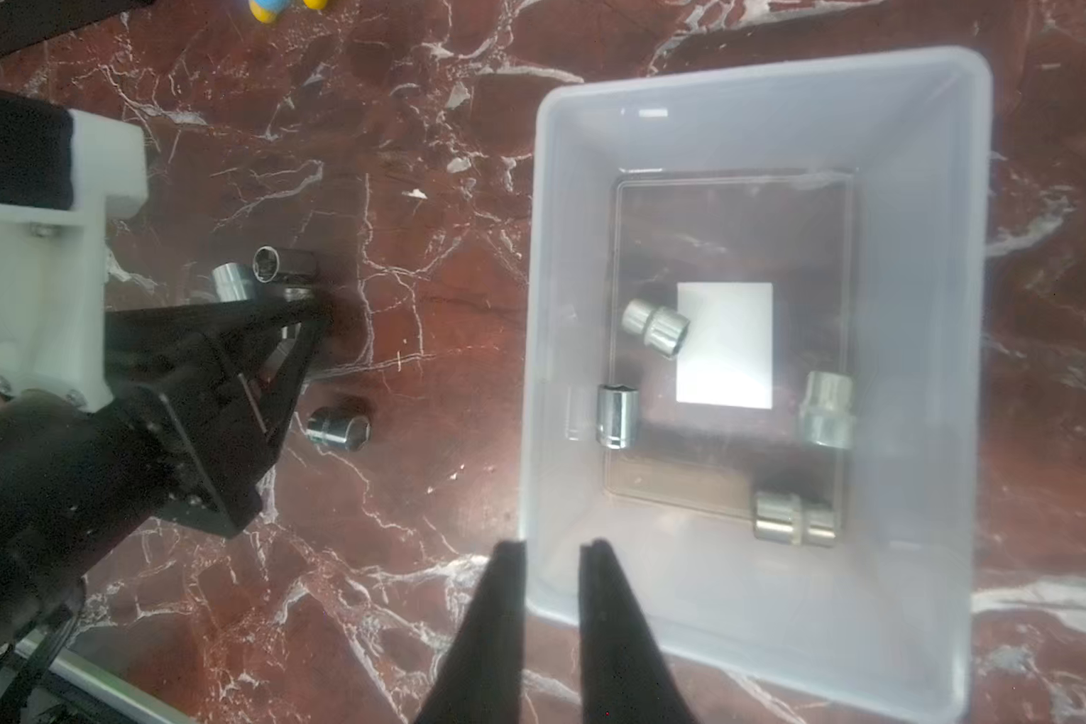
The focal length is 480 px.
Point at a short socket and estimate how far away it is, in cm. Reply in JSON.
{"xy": [653, 323], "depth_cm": 18.0}
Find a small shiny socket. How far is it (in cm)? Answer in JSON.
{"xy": [341, 432], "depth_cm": 24.1}
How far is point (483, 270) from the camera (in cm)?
21.6
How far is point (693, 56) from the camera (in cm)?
18.2
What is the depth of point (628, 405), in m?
0.187
